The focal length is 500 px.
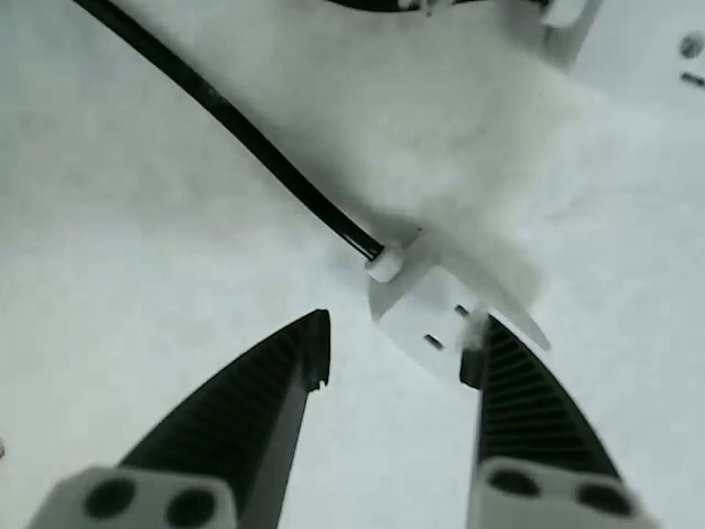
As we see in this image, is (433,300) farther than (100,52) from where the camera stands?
Yes

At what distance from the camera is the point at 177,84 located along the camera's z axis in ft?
0.405

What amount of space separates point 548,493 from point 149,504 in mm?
58

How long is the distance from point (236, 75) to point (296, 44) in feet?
0.056

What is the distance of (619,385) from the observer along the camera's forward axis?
0.590 feet

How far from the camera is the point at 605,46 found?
115 mm

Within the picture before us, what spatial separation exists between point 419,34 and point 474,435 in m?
0.138

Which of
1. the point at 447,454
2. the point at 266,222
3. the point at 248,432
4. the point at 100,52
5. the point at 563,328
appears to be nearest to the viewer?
the point at 248,432

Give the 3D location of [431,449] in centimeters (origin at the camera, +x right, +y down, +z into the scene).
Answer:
(2.6, 6.9, 18.6)

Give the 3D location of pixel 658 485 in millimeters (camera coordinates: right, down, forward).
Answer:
(122, 91, 204)

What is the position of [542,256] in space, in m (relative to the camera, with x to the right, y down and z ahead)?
(0.056, -0.003, 0.155)

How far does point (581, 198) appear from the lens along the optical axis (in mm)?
148

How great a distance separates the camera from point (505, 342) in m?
0.121

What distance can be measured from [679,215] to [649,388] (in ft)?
0.220

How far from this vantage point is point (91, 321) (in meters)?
0.151

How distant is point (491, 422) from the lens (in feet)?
0.306

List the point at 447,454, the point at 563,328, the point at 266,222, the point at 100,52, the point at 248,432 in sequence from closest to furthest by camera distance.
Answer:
the point at 248,432, the point at 100,52, the point at 266,222, the point at 563,328, the point at 447,454

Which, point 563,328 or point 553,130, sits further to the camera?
point 563,328

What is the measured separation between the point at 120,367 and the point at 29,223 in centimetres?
5.2

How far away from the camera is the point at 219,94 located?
0.126 meters

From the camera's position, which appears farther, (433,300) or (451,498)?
(451,498)

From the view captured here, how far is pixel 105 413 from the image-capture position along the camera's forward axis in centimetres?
16.6

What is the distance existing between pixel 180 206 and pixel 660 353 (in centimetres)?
16.6
